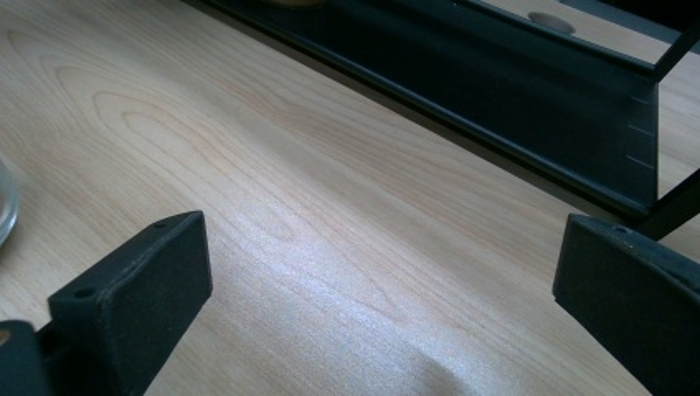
How far into the scene is the bare bench at pixel column 331, row 215, counting from the camera, in inches?
~8 inches
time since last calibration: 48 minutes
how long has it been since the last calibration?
48 minutes
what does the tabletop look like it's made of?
light wood or wood-look laminate
Tell me the distance between the point at column 45, row 78 and the point at column 184, row 53. In inches, please.
~4 inches
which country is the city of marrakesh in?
marrakesh is in morocco.
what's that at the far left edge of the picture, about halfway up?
it's the curved edge of something clear and shiny, mostly out of view.
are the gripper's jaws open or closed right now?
they're open, with a wide gap between them.
